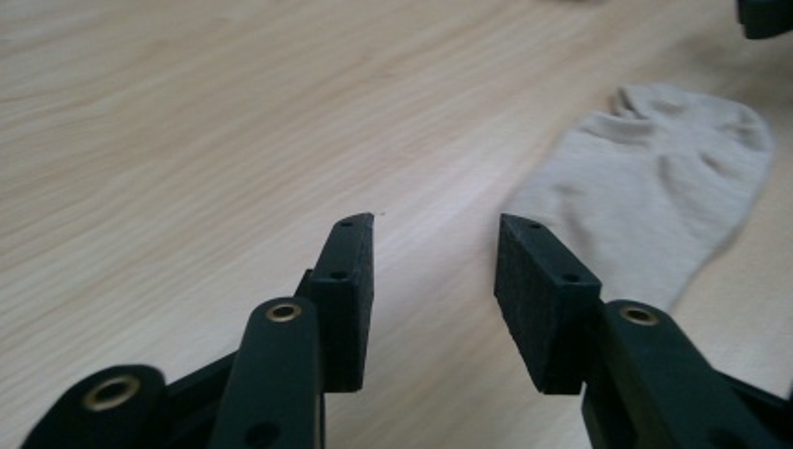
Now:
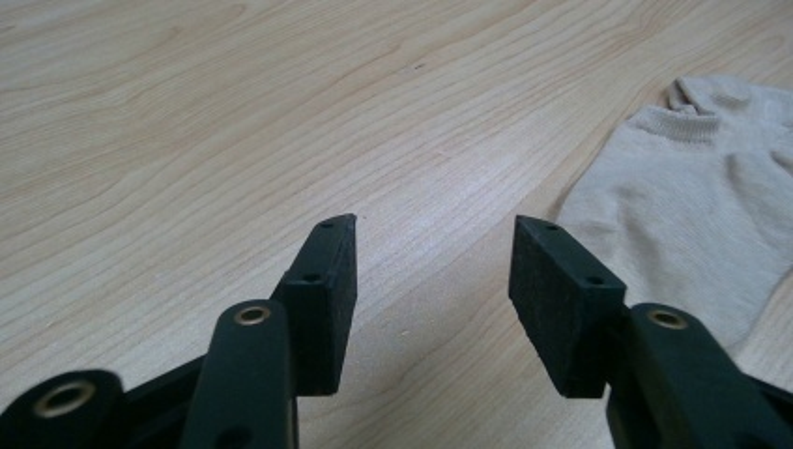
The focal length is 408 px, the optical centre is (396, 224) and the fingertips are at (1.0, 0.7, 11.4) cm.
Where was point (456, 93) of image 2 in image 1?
[420, 100]
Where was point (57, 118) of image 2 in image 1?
[48, 126]
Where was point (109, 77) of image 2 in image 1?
[97, 88]
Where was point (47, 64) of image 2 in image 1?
[38, 76]
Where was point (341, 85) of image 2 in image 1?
[314, 93]
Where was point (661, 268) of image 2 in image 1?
[592, 256]
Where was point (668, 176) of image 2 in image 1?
[606, 175]
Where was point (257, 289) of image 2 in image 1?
[234, 280]
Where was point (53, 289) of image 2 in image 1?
[44, 282]
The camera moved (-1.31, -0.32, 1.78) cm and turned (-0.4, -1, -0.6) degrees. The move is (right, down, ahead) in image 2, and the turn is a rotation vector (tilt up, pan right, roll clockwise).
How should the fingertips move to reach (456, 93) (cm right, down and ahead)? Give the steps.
In image 1: (420, 100)
Lens distortion: small
With the camera's turn undone = (420, 100) rotated by (0.4, 1, 0.6) degrees = (429, 97)
Shift in x = 429 - 456 = -27 px
Pixels from centre = 429 - 396 = 33 px
Depth = (focal length · move right - pixels from centre · move ahead) / shift = (408 · (-1.31) - 33 · 1.78) / (-27) = (-534.48 - 58.74) / (-27) = -593.22 / (-27) = 22.0 cm
Right of the camera = (x - centre x) · depth / focal length = (456 - 396) · 22.0 / 408 = 3.2 cm
Down from the camera = (y - centre y) · depth / focal length = (93 - 224) · 22.0 / 408 = -7.1 cm
From the fingertips = (right, down, depth) - fingertips = (3.2, -7.1, 22.0) - (1.0, 0.7, 11.4) = (2.2, -7.8, 10.6) cm
Would the fingertips close on that exact spot? no
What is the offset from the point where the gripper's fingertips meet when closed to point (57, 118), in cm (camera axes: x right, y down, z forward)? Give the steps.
In image 1: (48, 126)
Lens distortion: small
With the camera's turn undone = (48, 126) rotated by (0.4, 1, 0.6) degrees = (61, 121)
Shift in x = 61 - 57 = 4 px, too small to triangulate
Estimated depth ≈ 19.7 cm
Right of the camera ≈ -16.6 cm
Down from the camera ≈ -5.2 cm
From the fingertips = (right, down, depth) - fingertips = (-16.6, -5.2, 19.7) - (1.0, 0.7, 11.4) = (-17.6, -5.9, 8.3) cm
Would the fingertips close on that exact spot? no
